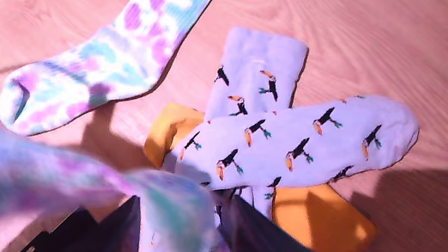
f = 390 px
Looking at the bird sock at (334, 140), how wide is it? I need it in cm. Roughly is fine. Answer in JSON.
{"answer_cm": 7}
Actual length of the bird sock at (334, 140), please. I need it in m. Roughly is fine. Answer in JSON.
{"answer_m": 0.21}
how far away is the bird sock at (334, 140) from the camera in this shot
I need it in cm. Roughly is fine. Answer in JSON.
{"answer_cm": 33}
